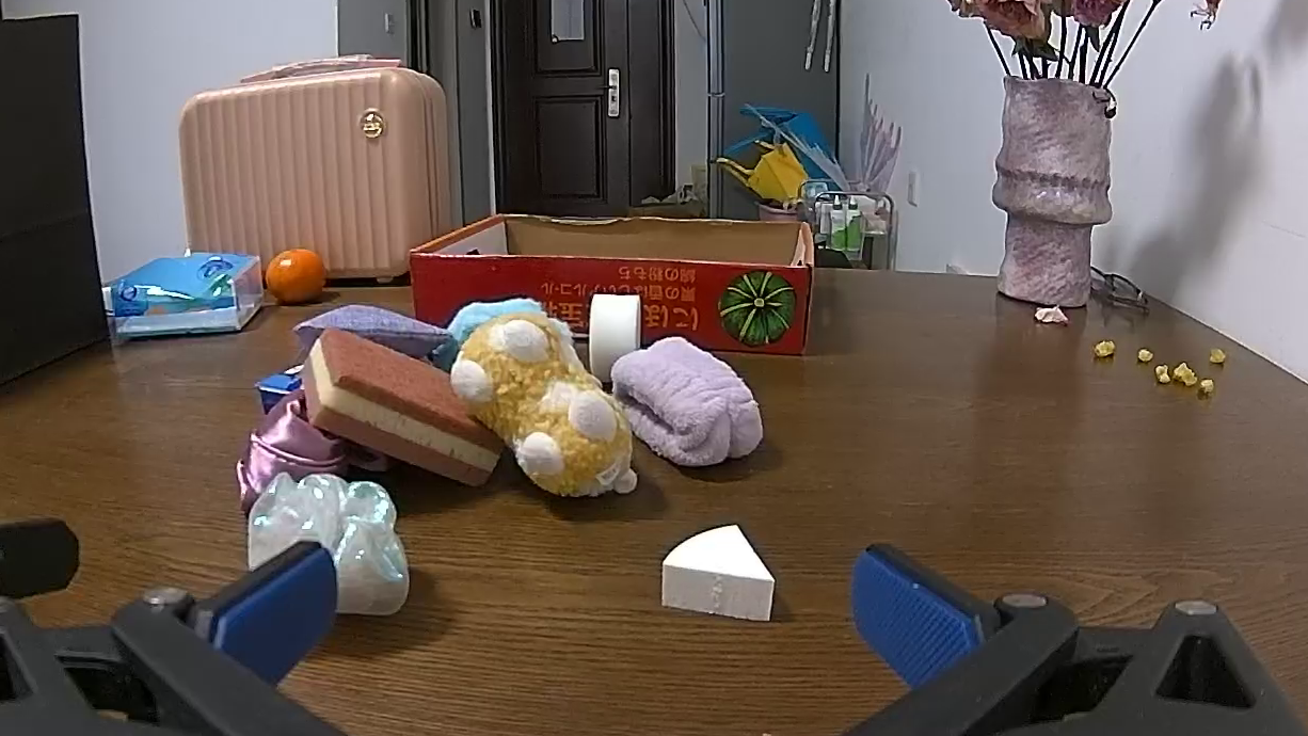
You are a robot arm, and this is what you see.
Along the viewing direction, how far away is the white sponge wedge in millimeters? 293 millimetres
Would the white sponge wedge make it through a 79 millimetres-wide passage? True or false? true
